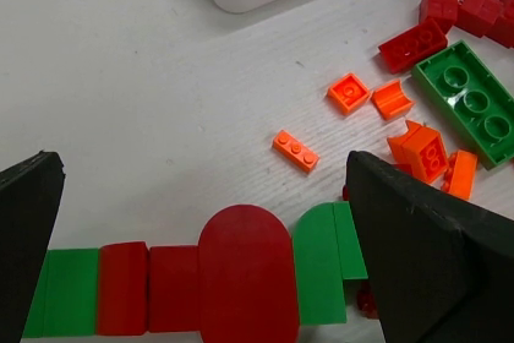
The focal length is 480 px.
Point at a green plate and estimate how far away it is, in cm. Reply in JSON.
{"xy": [476, 103], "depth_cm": 24.7}
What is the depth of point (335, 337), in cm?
21.4
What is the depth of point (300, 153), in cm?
24.1
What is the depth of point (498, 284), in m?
0.068
